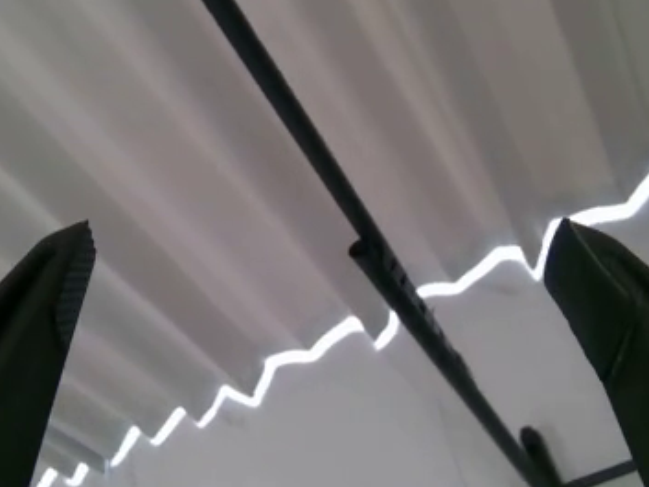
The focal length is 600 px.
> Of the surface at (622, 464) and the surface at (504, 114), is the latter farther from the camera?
yes
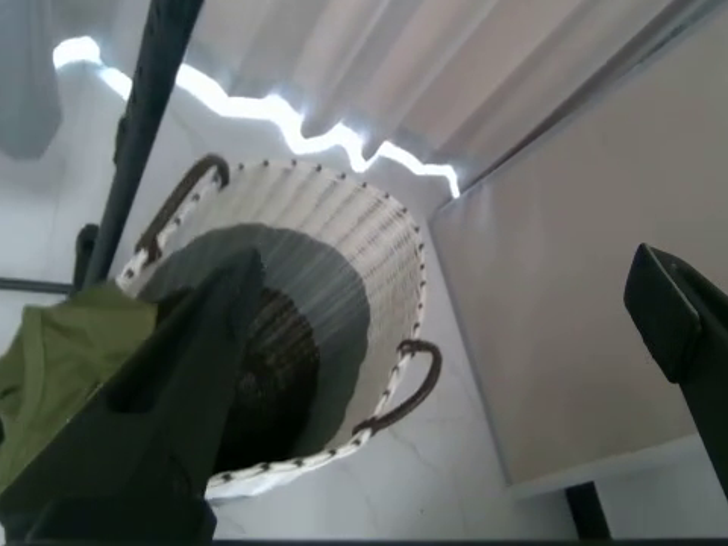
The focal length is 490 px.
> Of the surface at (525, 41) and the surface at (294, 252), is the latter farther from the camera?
no
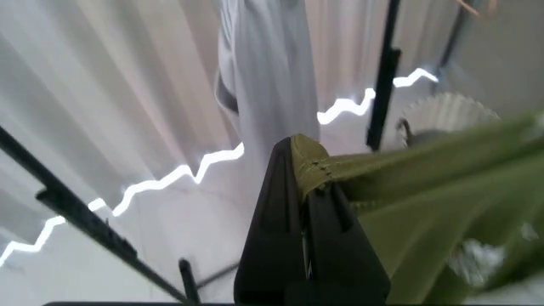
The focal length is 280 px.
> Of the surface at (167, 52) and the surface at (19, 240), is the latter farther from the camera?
yes
